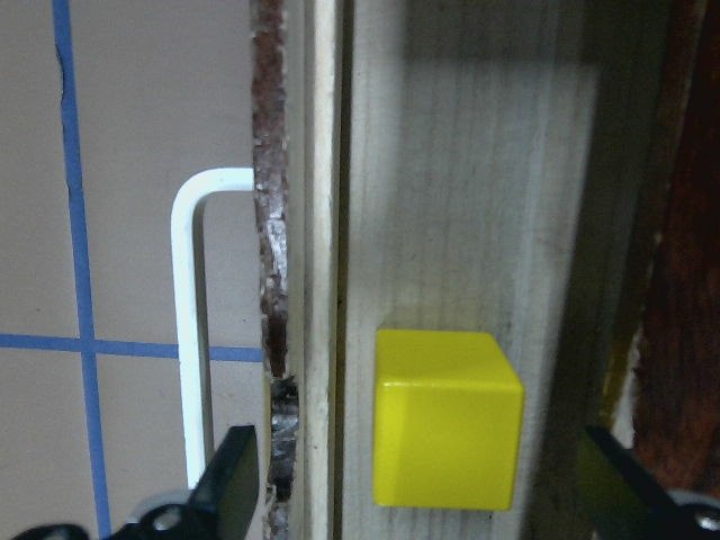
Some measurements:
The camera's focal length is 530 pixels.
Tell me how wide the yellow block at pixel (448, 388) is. around 4.8 cm
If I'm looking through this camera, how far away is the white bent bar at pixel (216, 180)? around 16.5 cm
